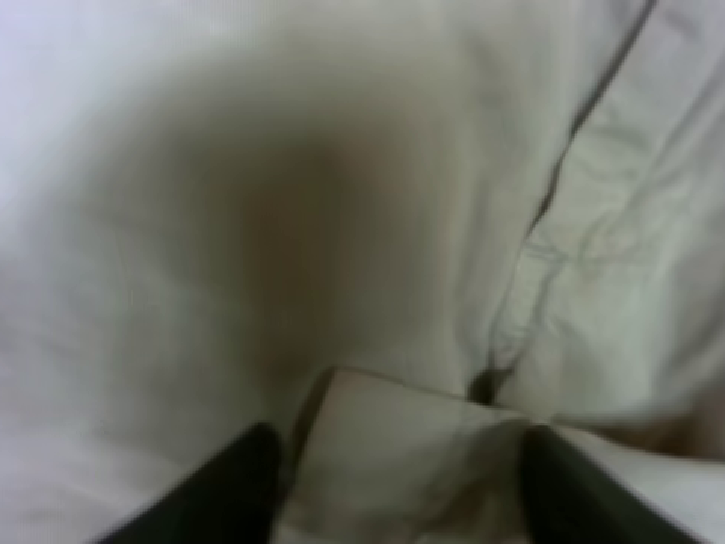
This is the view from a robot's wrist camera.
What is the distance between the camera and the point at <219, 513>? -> 2.6 inches
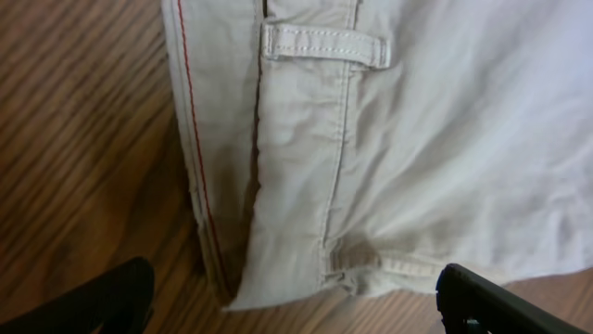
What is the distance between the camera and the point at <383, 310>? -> 6.8 inches
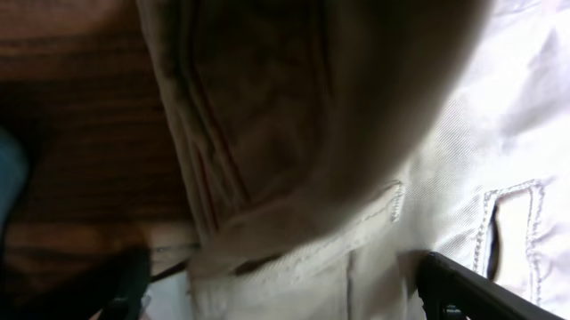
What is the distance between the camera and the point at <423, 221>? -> 3.9 inches
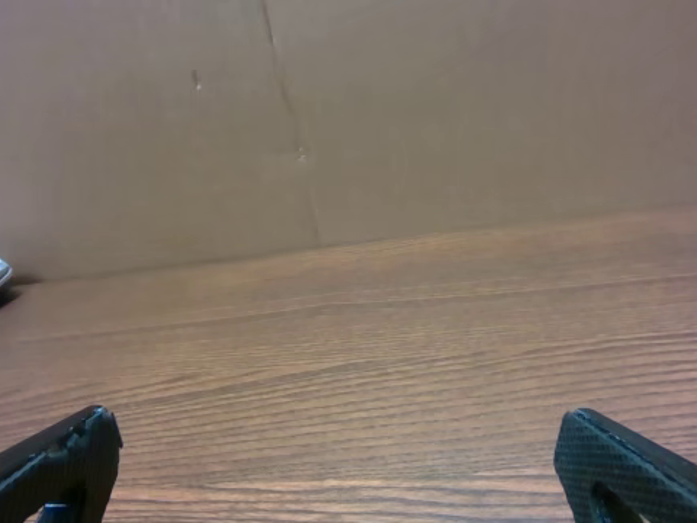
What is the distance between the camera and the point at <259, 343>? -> 18.3 inches
